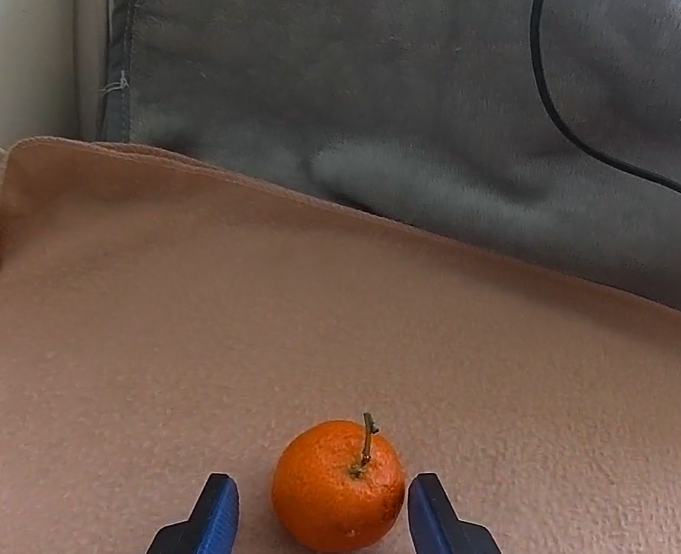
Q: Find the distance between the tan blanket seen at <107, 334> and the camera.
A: Approx. 15.3cm.
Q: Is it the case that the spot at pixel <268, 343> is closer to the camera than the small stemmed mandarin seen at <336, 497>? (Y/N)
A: N.
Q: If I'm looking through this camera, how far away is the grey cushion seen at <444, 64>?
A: Approx. 18.9cm.
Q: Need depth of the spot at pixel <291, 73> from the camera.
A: Approx. 20.4cm.
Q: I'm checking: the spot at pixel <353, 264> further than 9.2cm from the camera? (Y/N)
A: Y.
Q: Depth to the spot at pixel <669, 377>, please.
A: Approx. 20.9cm.
